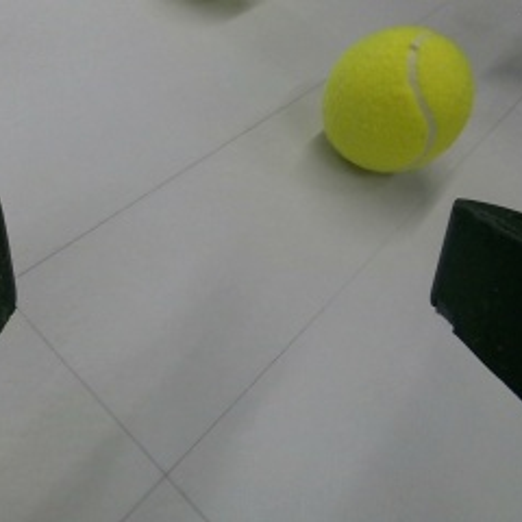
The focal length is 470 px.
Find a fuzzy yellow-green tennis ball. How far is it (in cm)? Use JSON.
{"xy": [399, 90], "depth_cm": 19.7}
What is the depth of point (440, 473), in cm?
15.9
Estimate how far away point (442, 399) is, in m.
0.17
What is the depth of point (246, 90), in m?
0.27
